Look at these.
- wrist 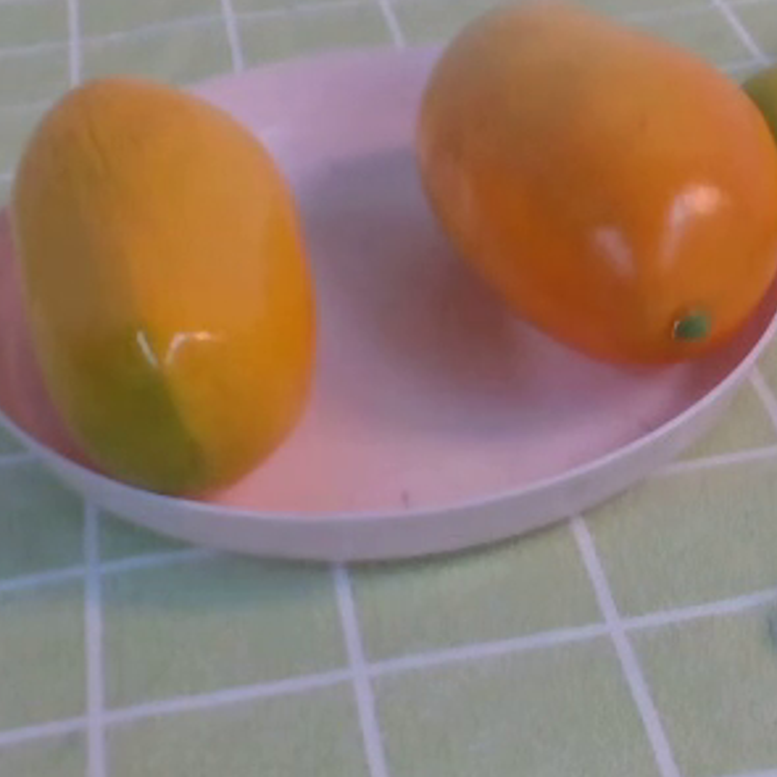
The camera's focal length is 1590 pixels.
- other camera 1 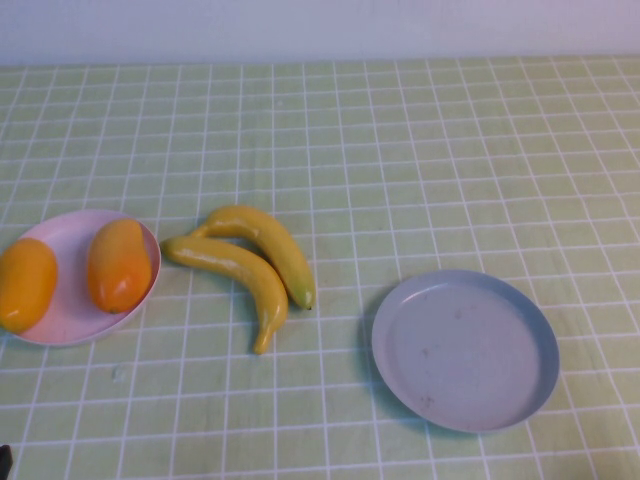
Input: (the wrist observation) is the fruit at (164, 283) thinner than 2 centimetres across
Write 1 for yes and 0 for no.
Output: 0
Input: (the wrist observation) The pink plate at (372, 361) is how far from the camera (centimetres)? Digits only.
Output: 37.4
